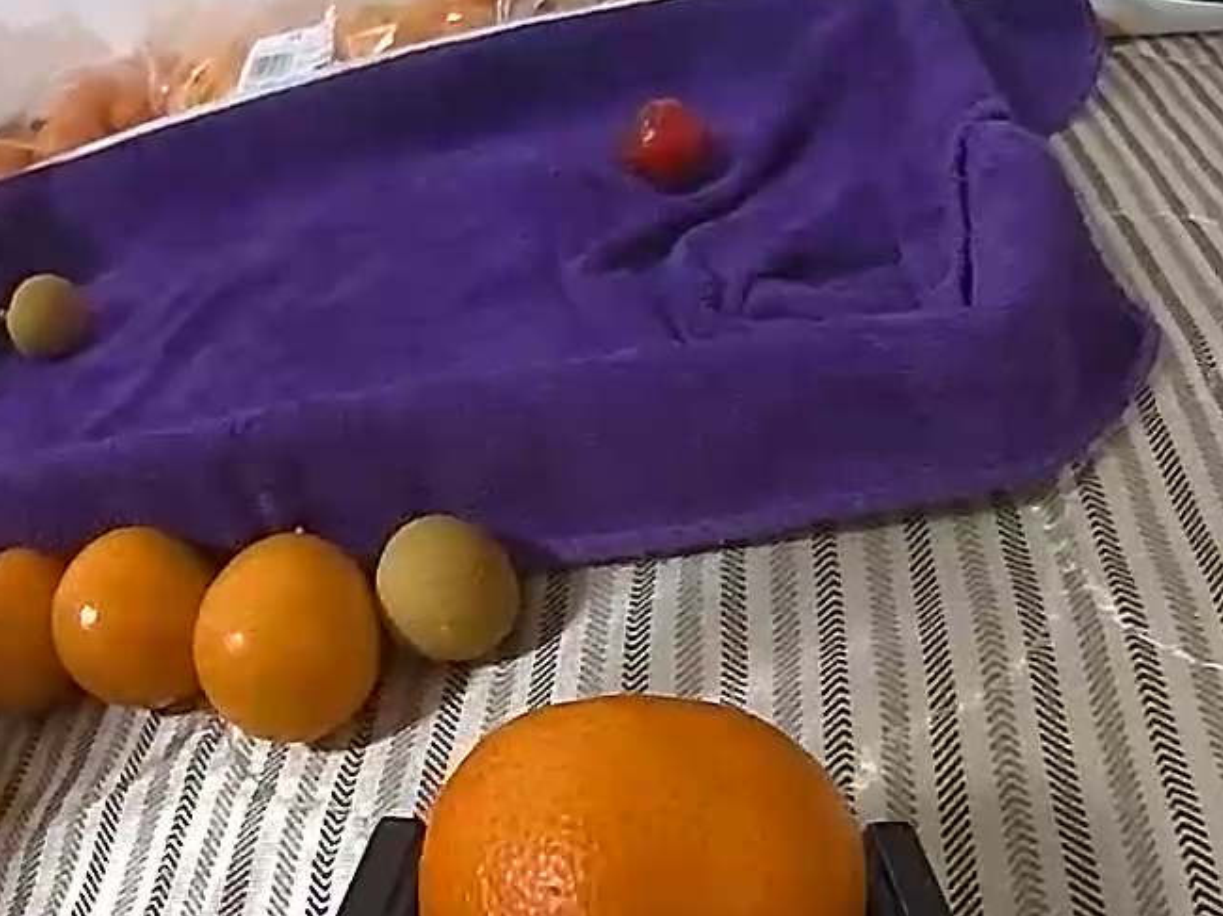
In this wrist-camera image, is the purple towel at <434, 328> farther from the camera than the greenish-yellow fruit at <447, 583> or closer to it?
=> farther
Does the greenish-yellow fruit at <447, 583> measure narrower than 0.5 inches? (Y/N)
=> N
